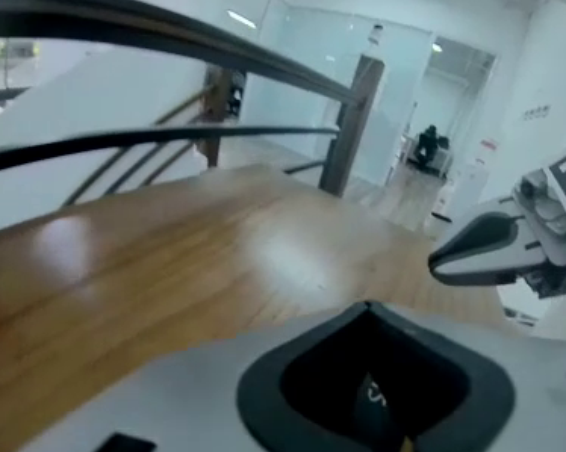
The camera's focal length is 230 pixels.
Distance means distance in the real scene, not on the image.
Q1. I want to know how far point 495,374 is from point 536,200.
A1. about 194 mm

Q2. In terms of depth, which comes first from the camera: point 432,301 or point 463,21?
A2. point 432,301

Q3. distance camera point 536,200
A3. about 119 mm

